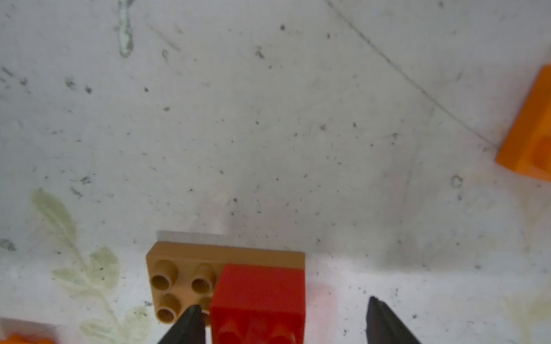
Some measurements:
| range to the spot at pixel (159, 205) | 11cm. |
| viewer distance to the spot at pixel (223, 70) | 9cm. |
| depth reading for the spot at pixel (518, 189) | 9cm. |
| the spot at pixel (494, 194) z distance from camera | 9cm. |
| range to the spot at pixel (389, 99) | 9cm. |
